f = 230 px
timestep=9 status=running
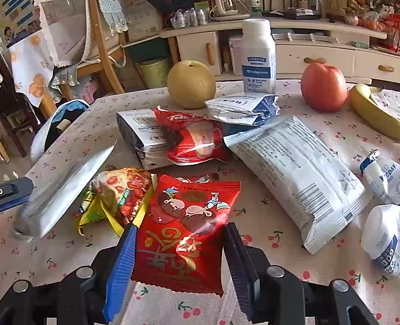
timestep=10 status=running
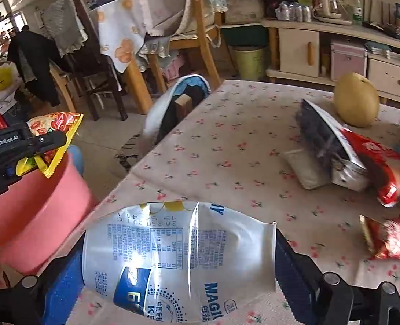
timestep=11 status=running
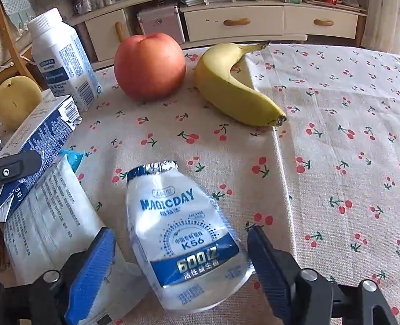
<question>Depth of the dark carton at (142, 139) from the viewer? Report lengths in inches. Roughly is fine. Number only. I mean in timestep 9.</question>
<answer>9</answer>
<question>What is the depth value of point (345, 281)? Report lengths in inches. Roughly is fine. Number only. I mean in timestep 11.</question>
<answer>4</answer>
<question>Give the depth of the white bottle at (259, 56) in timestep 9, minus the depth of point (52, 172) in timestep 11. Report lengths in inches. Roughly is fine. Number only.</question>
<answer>5</answer>
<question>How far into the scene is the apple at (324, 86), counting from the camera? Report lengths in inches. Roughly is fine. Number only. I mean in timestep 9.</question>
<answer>11</answer>
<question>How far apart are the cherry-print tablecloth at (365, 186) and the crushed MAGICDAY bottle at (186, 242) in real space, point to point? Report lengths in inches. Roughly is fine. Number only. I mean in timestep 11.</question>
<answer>5</answer>
